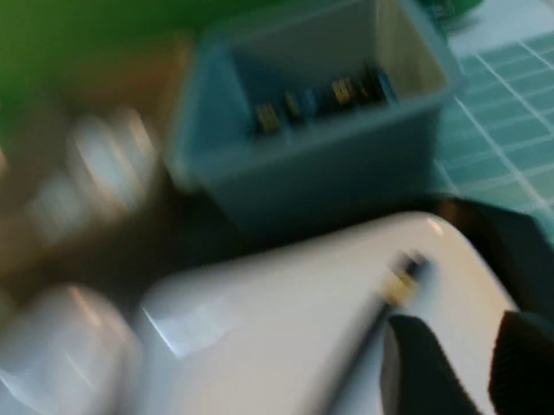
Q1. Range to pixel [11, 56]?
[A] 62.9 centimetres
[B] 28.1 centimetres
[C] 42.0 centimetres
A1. [A] 62.9 centimetres

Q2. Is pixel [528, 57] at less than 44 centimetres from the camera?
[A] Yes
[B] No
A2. [B] No

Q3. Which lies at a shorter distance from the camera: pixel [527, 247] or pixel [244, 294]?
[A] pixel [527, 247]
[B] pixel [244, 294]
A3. [A] pixel [527, 247]

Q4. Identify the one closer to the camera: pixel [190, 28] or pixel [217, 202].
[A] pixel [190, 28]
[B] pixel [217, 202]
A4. [B] pixel [217, 202]

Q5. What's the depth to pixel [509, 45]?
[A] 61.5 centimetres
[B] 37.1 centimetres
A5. [A] 61.5 centimetres

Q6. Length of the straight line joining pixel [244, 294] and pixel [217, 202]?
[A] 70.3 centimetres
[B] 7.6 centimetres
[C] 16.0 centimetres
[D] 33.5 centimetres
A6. [B] 7.6 centimetres

